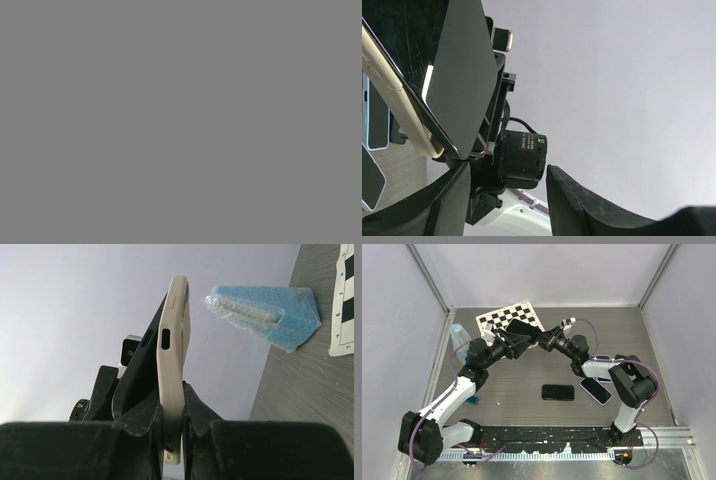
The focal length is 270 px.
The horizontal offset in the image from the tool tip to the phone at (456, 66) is 2.4 centimeters left.
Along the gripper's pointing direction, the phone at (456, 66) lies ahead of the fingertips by 2.9 centimeters.
